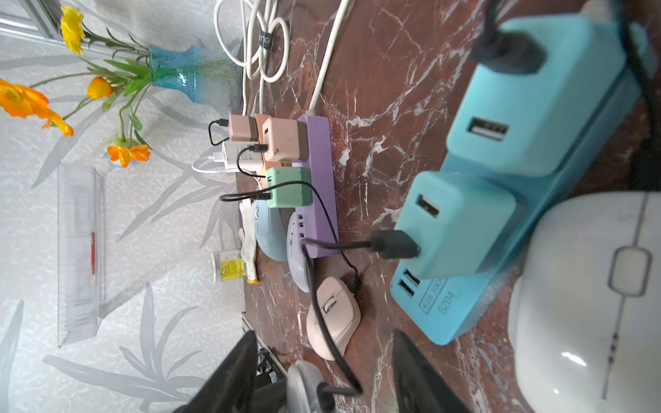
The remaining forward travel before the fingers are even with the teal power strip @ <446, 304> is 3.8 cm.
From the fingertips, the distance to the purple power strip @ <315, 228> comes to 17.3 cm.
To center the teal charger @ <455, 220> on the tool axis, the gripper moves 5.1 cm to the right and 4.3 cm up.
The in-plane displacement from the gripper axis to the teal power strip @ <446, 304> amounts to 7.3 cm to the right and 2.2 cm down.
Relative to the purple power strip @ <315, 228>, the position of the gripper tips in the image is lower.
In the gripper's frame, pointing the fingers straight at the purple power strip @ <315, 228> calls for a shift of 1.0 cm to the left and 5.1 cm down.
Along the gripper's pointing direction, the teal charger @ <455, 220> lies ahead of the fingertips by 1.7 cm.
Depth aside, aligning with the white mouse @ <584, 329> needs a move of 9.9 cm to the right and 1.0 cm up.
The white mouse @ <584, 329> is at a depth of 8.9 cm.
